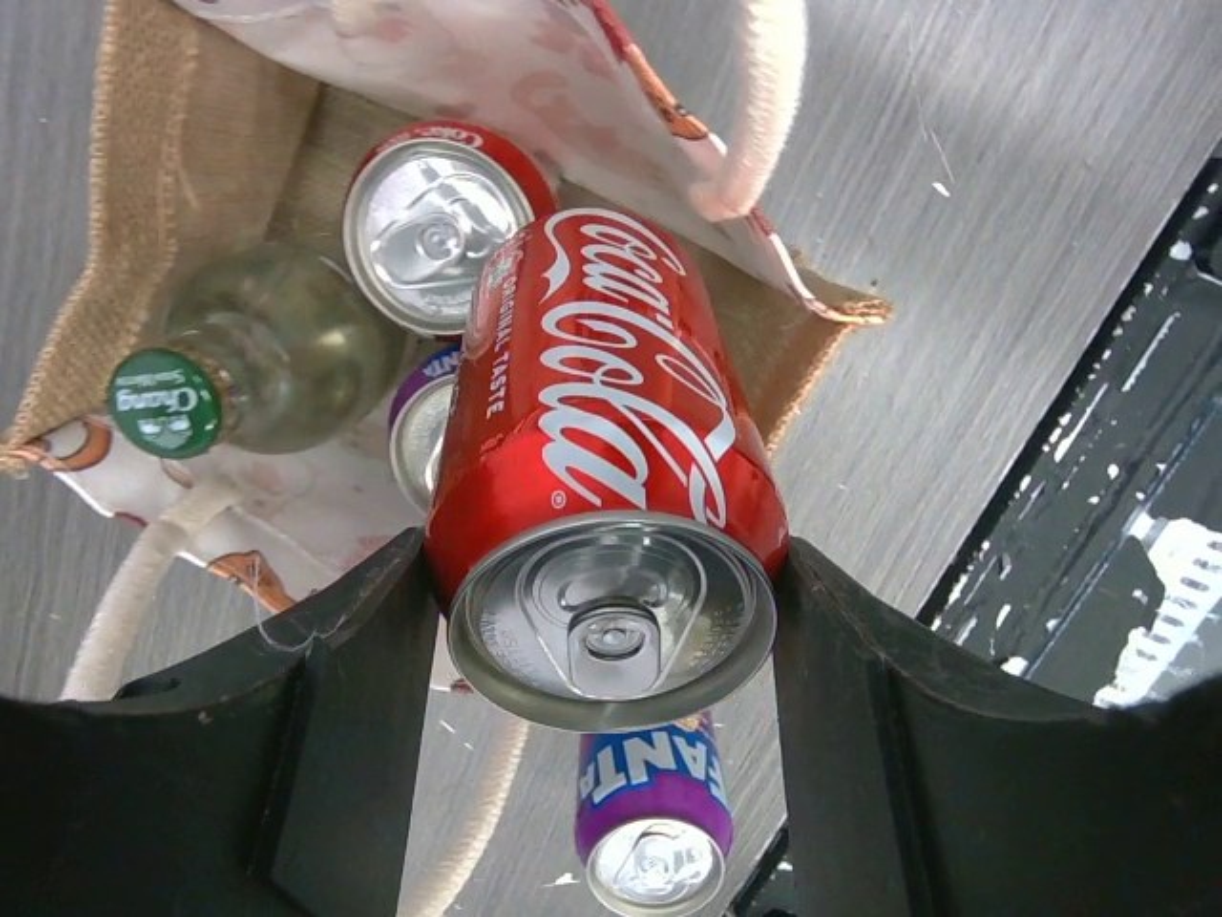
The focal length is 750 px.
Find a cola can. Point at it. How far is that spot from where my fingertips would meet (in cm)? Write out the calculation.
Where the fingertips would meet: at (599, 548), depth ≈ 14.9 cm
Cola can: at (608, 591), depth ≈ 11.9 cm
Forward = object depth − fingertip depth = 11.9 − 14.9 = -3.0 cm
Right of the fingertips ≈ 0.2 cm
Down from the fingertips ≈ 0.3 cm
Total distance = √(forward² + right² + down²) = √((-3.0)² + 0.2² + 0.3²) = 3.0 cm
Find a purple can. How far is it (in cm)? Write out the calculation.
Location: (655, 826)
Edges: (576, 835), (728, 807)
Size in pixels = √((728 − 576)² + (835 − 807)²) = 155 px
Physical size ≈ 6.2 cm
Depth = focal length × physical size ÷ size in pixels = 750 × 6.2 ÷ 155 = 30.0 cm
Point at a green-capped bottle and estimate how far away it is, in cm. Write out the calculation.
Location: (273, 354)
Edges: (175, 294), (322, 441)
Size in pixels = √((322 − 175)² + (441 − 294)²) = 208 px
Physical size ≈ 5.5 cm
Depth = focal length × physical size ÷ size in pixels = 750 × 5.5 ÷ 208 = 19.8 cm
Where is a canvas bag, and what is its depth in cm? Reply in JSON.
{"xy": [226, 148], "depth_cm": 21.0}
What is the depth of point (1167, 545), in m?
0.37
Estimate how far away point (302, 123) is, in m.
0.28
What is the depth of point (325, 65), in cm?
21.7
